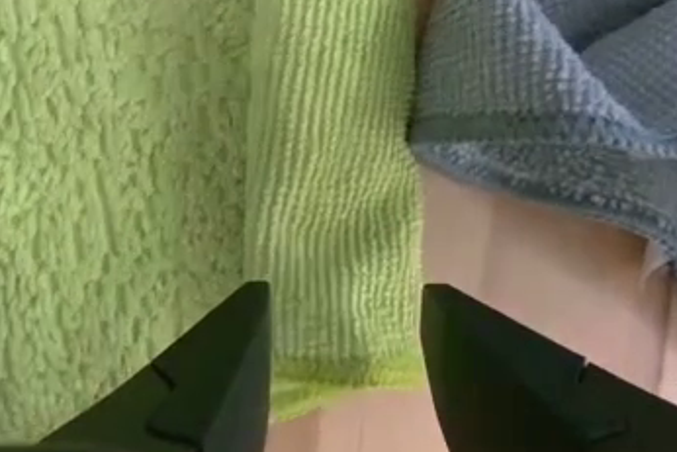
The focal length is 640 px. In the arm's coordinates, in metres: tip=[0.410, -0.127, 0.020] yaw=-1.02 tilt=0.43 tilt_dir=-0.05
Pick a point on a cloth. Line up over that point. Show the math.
Cloth: pixel (38, 126)
Going straight down, the gripper lands at: (343, 299)
Offset right in the picture ≈ -0.057 m
Offset up in the picture ≈ 0.034 m
Picture right, in the arm's axes = (cos(yaw), sin(yaw)) = (cos(-1.02), sin(-1.02)) = (0.523, -0.852)
Picture up, in the arm's axes = (-sin(yaw), cos(yaw)) = (0.852, 0.523)
Move = offset right · picture right + offset up · picture up = -0.057 · (0.523, -0.852) + 0.034 · (0.852, 0.523) = (-0.001, 0.066) m
New position = tip + move = (0.410, -0.127) + (-0.001, 0.066) = (0.409, -0.061) m
Length of the move = √((-0.001)² + 0.066²) = 0.066 m
Lined up already (within 0.02 m)? 0.066 ≥ 0.02, so no
